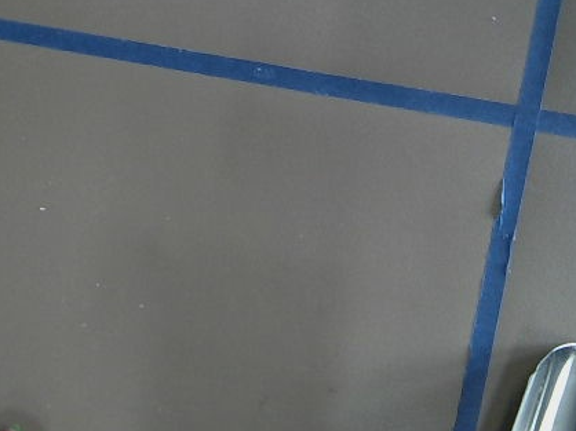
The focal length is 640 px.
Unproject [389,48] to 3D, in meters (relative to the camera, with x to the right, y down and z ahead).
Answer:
(0.046, -0.075, 0.285)

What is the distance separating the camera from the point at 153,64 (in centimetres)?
29.8

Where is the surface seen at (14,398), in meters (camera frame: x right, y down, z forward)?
(-0.131, 0.088, 0.312)

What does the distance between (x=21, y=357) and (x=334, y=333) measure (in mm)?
151

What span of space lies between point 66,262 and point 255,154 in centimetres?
10.4

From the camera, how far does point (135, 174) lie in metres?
0.301

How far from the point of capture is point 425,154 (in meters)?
0.285

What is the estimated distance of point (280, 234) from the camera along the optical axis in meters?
0.294

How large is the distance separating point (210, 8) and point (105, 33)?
5.1 centimetres

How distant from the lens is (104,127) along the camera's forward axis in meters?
0.302

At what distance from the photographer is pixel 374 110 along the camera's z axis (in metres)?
0.287

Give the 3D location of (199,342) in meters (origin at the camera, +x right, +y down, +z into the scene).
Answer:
(-0.041, 0.059, 0.300)

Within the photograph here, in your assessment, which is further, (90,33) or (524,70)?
(90,33)

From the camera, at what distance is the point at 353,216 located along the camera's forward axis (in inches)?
11.40

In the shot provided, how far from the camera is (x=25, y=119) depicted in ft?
1.006

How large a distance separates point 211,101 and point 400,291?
12.3 centimetres

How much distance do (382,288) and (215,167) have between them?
0.095 meters

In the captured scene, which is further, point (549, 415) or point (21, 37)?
point (21, 37)

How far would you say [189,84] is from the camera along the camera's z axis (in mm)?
296

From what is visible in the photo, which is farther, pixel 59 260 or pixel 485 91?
pixel 59 260

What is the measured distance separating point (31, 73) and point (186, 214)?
10.1 centimetres
